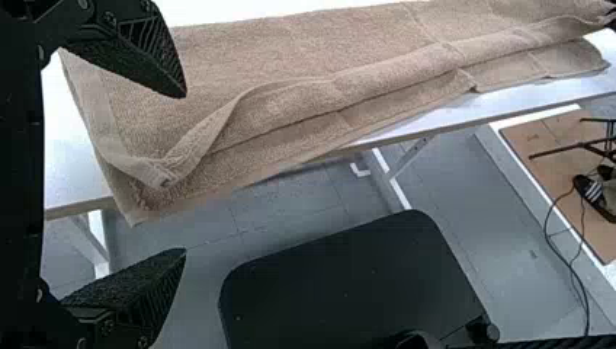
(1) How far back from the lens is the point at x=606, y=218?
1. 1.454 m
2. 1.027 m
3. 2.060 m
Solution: 1
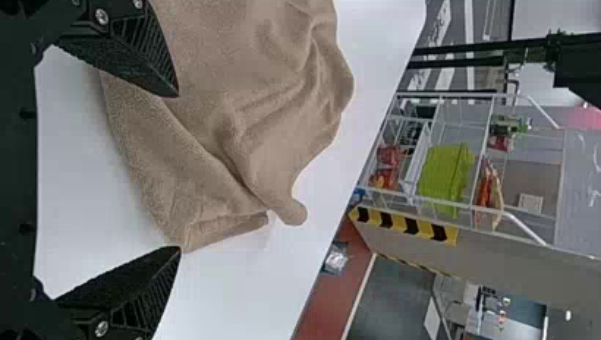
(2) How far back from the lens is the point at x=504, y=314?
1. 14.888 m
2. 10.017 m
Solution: 2
